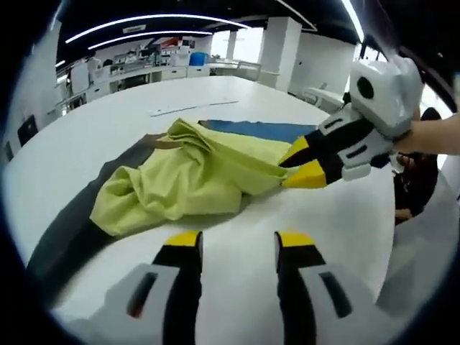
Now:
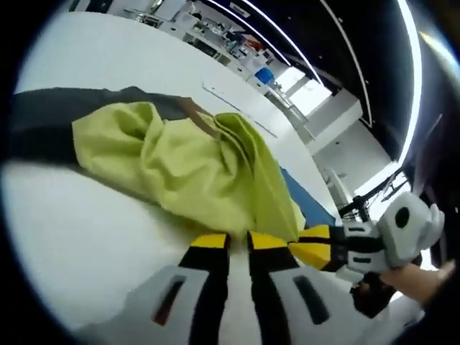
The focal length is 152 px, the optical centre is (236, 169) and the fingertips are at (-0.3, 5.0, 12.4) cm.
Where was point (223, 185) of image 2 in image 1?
[198, 176]
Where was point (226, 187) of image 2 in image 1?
[202, 175]
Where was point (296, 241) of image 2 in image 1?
[285, 178]
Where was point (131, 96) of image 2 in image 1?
[108, 170]
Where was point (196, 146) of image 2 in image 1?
[168, 164]
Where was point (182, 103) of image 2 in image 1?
[144, 142]
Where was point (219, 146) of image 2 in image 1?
[184, 150]
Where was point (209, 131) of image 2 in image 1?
[173, 146]
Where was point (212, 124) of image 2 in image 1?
[171, 139]
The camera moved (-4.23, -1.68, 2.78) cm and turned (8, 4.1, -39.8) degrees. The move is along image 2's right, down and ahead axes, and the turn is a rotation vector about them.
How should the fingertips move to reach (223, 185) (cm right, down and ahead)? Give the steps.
In image 1: (198, 176)
Lens distortion: small
Without the rotation = (198, 176) rotated by (-8, -4.1, 39.8) degrees = (184, 166)
Disparity in x = 184 − 223 = -39 px
Pixels from centre = 184 − 236 = -52 px
Depth = (focal length × move right − pixels from centre × move ahead) ÷ disparity = (152 × (-4.23) − (-52) × 2.78) ÷ (-39) = (-642.96 − (-144.56)) ÷ (-39) = -498.4 ÷ (-39) = 12.8 cm
Right of the camera = (x − centre x) × depth ÷ focal length = (223 − 236) × 12.8 ÷ 152 = -1.1 cm
Down from the camera = (y − centre y) × depth ÷ focal length = (185 − 169) × 12.8 ÷ 152 = 1.3 cm
From the fingertips = (right, down, depth) − fingertips = (-1.1, 1.3, 12.8) − (-0.3, 5.0, 12.4) = (-0.8, -3.7, 0.4) cm
Between the fingers? no
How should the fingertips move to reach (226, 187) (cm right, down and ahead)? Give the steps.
In image 1: (202, 175)
Lens distortion: small
Without the rotation = (202, 175) rotated by (-8, -4.1, 39.8) degrees = (188, 168)
Disparity in x = 188 − 226 = -38 px
Pixels from centre = 188 − 236 = -48 px
Depth = (focal length × move right − pixels from centre × move ahead) ÷ disparity = (152 × (-4.23) − (-48) × 2.78) ÷ (-38) = (-642.96 − (-133.44)) ÷ (-38) = -509.52 ÷ (-38) = 13.4 cm
Right of the camera = (x − centre x) × depth ÷ focal length = (226 − 236) × 13.4 ÷ 152 = -0.9 cm
Down from the camera = (y − centre y) × depth ÷ focal length = (187 − 169) × 13.4 ÷ 152 = 1.6 cm
From the fingertips = (right, down, depth) − fingertips = (-0.9, 1.6, 13.4) − (-0.3, 5.0, 12.4) = (-0.6, -3.4, 1.0) cm
Between the fingers? no
